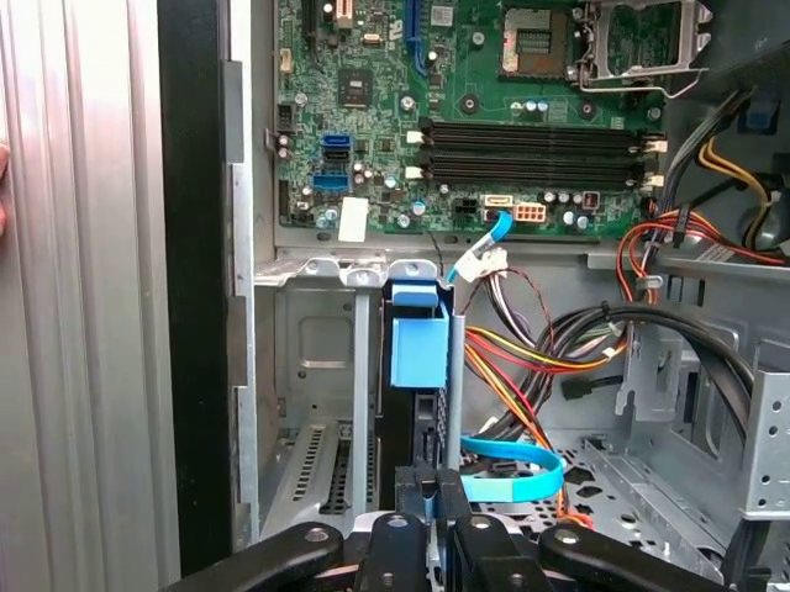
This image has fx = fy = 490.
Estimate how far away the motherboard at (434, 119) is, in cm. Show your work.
Physical size ≈ 24.1 cm
Endpoints: (277, 119), (661, 119)
Size in pixels = 661 - 277 = 384 px
Distance from the camera = focal length * physical size / size in pixels = 490 * 24.1 / 384 = 30.8 cm
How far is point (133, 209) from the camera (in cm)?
32.1
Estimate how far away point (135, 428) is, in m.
0.343
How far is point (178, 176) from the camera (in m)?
0.153
